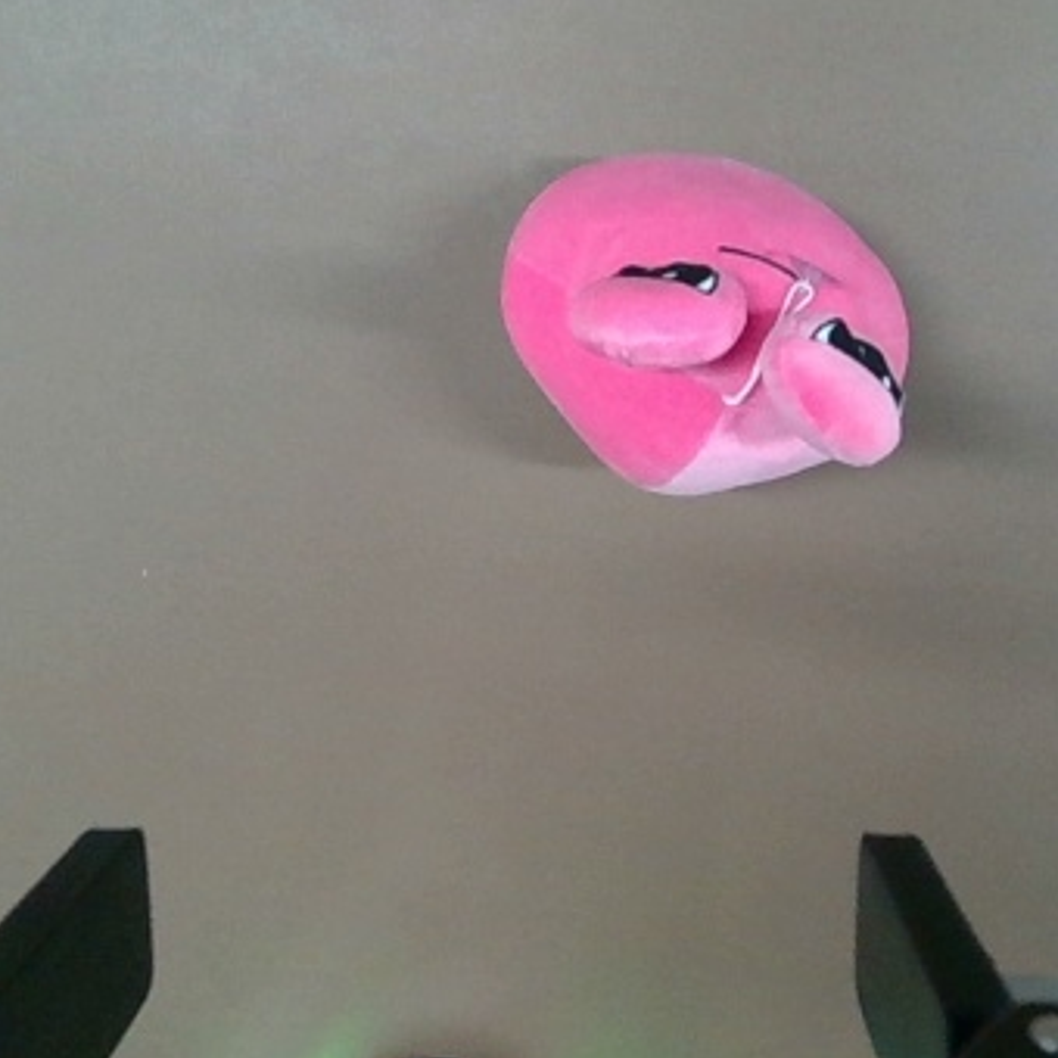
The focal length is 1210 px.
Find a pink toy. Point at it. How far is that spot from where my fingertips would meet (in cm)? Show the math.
Where the fingertips would meet: pixel (505, 910), depth ≈ 16.4 cm
Pink toy: pixel (714, 331), depth ≈ 40.5 cm
Forward = object depth - fingertip depth = 40.5 - 16.4 = 24.1 cm
Right of the fingertips ≈ 5.5 cm
Down from the fingertips ≈ -10.4 cm
Straight-line distance = sqrt(forward^2 + right^2 + down^2) = sqrt(24.1^2 + 5.5^2 + (-10.4)^2) = 26.8 cm
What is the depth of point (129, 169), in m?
0.595
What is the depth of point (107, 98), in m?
0.588
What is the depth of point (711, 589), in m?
0.630
